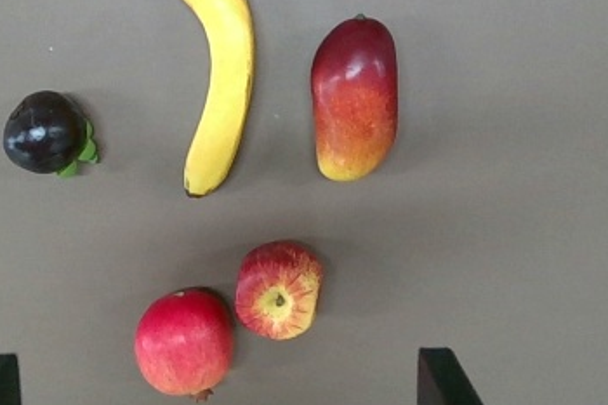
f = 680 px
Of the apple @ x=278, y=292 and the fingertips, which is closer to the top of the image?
the apple @ x=278, y=292
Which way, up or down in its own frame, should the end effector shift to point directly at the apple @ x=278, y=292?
down
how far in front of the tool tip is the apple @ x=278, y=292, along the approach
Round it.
32cm
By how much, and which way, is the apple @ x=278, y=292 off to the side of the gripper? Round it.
2cm right
